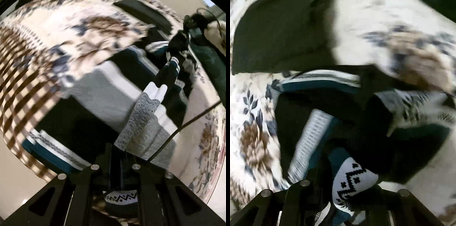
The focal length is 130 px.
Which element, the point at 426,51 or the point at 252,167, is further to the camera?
the point at 252,167

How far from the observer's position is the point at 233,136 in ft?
1.037

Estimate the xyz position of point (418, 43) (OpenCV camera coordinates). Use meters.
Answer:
(0.136, -0.129, 0.178)

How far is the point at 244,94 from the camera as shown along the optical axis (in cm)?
28.6

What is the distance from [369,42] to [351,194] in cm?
22.6

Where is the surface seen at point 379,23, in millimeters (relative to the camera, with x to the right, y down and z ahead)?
(70, -168, 193)

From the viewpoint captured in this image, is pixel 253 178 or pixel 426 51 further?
pixel 253 178

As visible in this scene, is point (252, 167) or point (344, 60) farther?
point (252, 167)

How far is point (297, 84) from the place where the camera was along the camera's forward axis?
21.5 centimetres

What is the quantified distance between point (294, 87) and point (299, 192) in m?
0.190

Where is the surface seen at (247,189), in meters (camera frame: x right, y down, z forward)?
(-0.358, 0.281, 0.316)

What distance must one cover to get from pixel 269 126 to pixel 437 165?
0.367 metres

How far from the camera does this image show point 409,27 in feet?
0.585

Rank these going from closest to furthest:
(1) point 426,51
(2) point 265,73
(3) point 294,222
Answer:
(3) point 294,222 < (1) point 426,51 < (2) point 265,73

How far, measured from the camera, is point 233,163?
1.089ft

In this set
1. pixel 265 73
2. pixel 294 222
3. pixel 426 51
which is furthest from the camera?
pixel 265 73

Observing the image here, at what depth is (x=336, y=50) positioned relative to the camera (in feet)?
0.716

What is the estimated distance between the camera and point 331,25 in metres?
0.213

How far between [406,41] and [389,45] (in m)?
0.036

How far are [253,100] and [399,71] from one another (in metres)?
0.342

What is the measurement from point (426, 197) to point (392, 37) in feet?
1.039

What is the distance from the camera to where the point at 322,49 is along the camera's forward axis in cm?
21.5

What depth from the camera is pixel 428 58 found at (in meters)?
0.176
